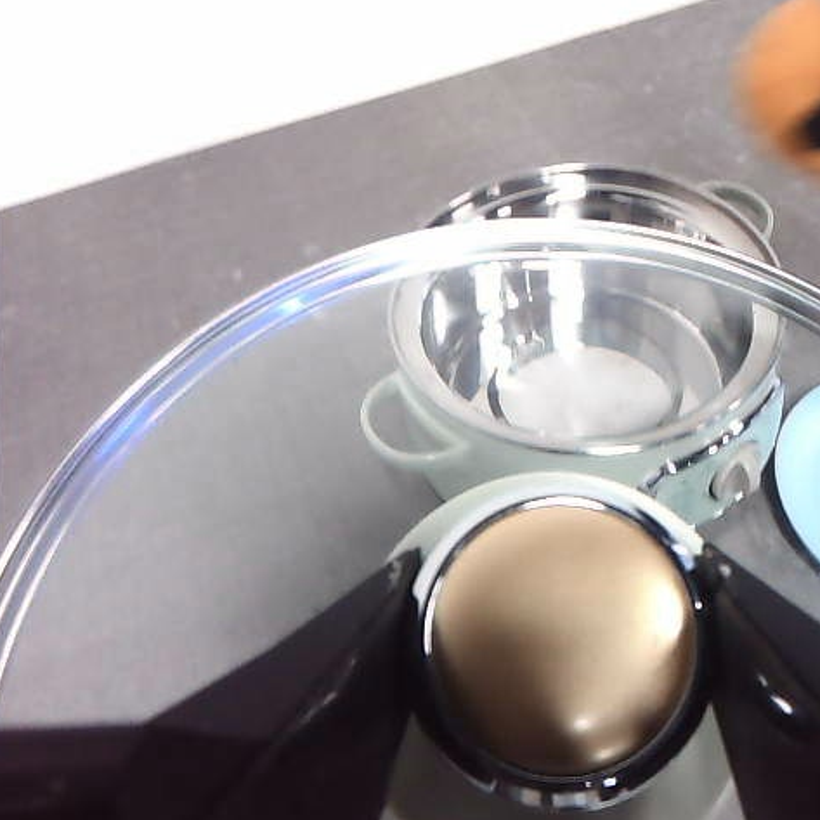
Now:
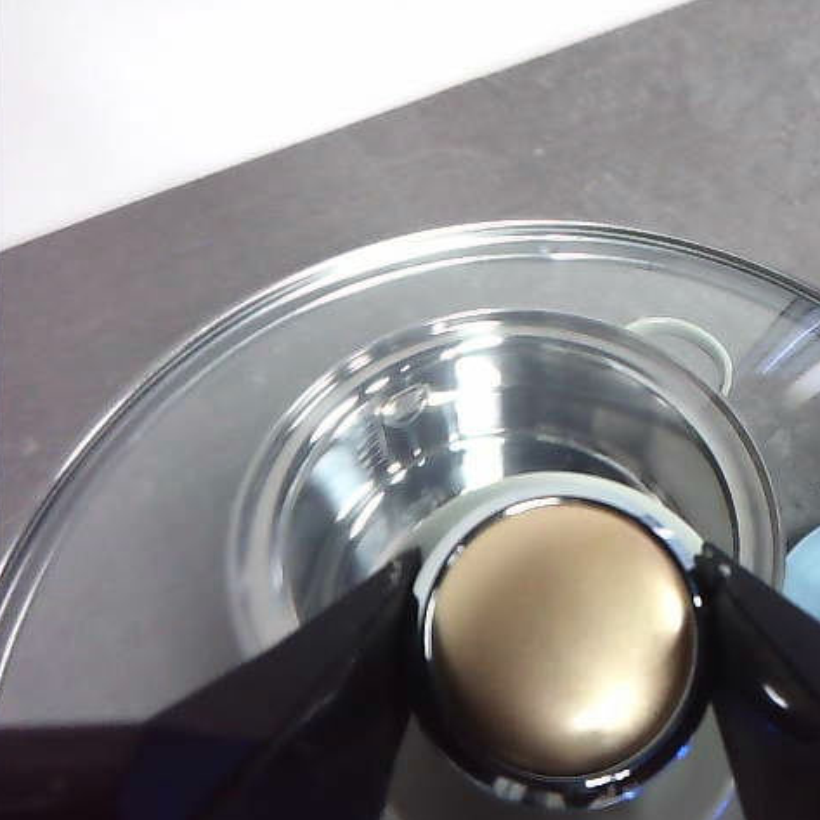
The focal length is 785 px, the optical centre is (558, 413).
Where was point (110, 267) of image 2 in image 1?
[297, 159]
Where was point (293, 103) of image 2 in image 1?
[449, 40]
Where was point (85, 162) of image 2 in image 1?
[286, 74]
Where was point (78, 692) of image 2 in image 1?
[259, 437]
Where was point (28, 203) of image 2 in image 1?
[241, 104]
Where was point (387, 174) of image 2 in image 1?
[519, 101]
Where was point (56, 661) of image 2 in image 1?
[245, 415]
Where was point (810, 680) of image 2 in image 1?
on the gripper
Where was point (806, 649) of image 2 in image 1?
on the gripper
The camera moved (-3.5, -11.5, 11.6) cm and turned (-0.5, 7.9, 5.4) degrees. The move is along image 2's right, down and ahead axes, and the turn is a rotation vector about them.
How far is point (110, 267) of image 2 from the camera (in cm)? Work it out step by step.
Match in image 1: (297, 159)
Lens distortion: small
Corrected for the turn = (297, 159) rotated by (0.5, -7.9, -5.4) degrees = (144, 168)
Disparity in y = 168 - 267 = -99 px
Pixels from centre = 168 - 413 = -245 px
Depth = (focal length · move down - pixels from centre · move ahead) / disparity = (785 · (-11.5) - (-245) · 11.6) / (-99) = (-9027.5 - (-2842)) / (-99) = -6185.5 / (-99) = 62.5 cm
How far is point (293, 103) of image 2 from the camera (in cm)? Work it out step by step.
Match in image 1: (449, 40)
Lens distortion: small
Corrected for the turn = (449, 40) rotated by (0.5, -7.9, -5.4) degrees = (298, 37)
Disparity in y = 37 - 103 = -66 px
Pixels from centre = 37 - 413 = -376 px
Depth = (focal length · move down - pixels from centre · move ahead) / disparity = (785 · (-11.5) - (-376) · 11.6) / (-66) = (-9027.5 - (-4361.6)) / (-66) = -4665.9 / (-66) = 70.7 cm
